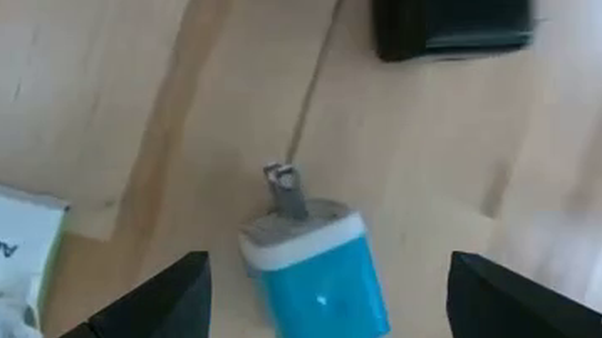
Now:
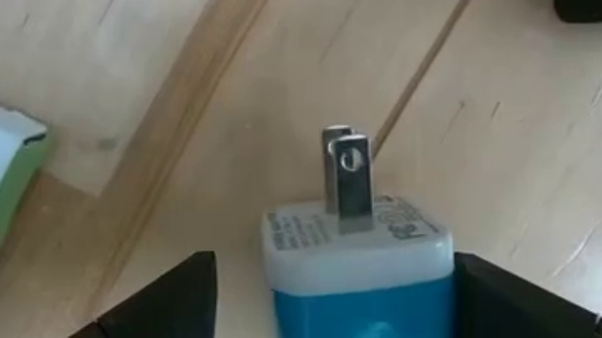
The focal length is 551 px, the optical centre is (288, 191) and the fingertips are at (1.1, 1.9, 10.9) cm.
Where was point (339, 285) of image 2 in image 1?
[297, 257]
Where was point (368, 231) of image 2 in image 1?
[307, 222]
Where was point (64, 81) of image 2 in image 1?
[72, 167]
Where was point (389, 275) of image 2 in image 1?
[327, 243]
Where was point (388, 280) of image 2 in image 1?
[326, 246]
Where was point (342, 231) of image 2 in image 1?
[291, 226]
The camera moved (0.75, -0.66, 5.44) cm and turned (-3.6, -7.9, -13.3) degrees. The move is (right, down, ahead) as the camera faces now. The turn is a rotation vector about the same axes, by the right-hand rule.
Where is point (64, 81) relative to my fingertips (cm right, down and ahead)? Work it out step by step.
Same point in image 1: (72, 167)
Lens distortion: small
Without the rotation = (72, 167) rotated by (3.6, 7.9, 13.3) degrees = (168, 95)
Parallax in x = 168 - 64 = 104 px
Pixels from centre = 168 - 288 = -120 px
Depth = (focal length · move right - pixels from centre · move ahead) / parallax = (551 · 0.75 - (-120) · 5.44) / 104 = (413.25 - (-652.8)) / 104 = 1066.05 / 104 = 10.3 cm
Right of the camera = (x - centre x) · depth / focal length = (64 - 288) · 10.3 / 551 = -4.2 cm
Down from the camera = (y - centre y) · depth / focal length = (81 - 191) · 10.3 / 551 = -2.1 cm
Offset = (right, down, depth) - fingertips = (-4.2, -2.1, 10.3) - (1.1, 1.9, 10.9) = (-5.3, -4.0, -0.6) cm
Would the fingertips close on that exact spot? no
